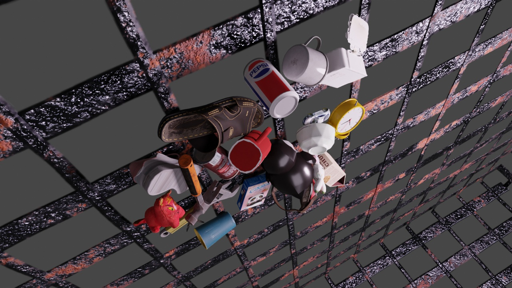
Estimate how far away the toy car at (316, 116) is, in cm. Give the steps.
Edge pixels: (302, 123), (330, 112)
Real size across the line of sight ≈ 8.6 cm
Size in the image = √((330 − 302)² + (123 − 112)²) = 30 px
Focal length ≈ 370 px
Distance from the camera = focal length × real size / size in the image = 370 × 8.6 / 30 = 106.1 cm
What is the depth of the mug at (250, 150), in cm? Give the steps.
Edge pixels: (234, 166), (271, 128)
Real size across the line of sight ≈ 13.4 cm
Size in the image = √((271 − 234)² + (166 − 128)²) = 53 px
Distance from the camera = focal length × real size / size in the image = 370 × 13.4 / 53 = 93.5 cm
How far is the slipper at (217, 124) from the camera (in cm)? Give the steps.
Edge pixels: (161, 139), (263, 111)
Real size across the line of sight ≈ 24.1 cm
Size in the image = √((263 − 161)² + (139 − 111)²) = 106 px
Distance from the camera = focal length × real size / size in the image = 370 × 24.1 / 106 = 84.1 cm
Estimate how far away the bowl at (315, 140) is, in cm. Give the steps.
Edge pixels: (296, 138), (335, 138)
Real size across the line of sight ≈ 11.4 cm
Size in the image = 335 − 296 = 39 px
Distance from the camera = focal length × real size / size in the image = 370 × 11.4 / 39 = 108.2 cm
